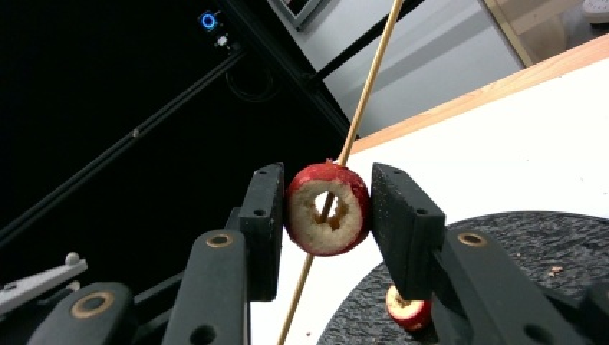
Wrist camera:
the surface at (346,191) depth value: 0.1 m
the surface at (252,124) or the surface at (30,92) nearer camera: the surface at (30,92)
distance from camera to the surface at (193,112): 1.3 m
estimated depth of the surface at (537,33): 1.3 m
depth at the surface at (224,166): 1.4 m
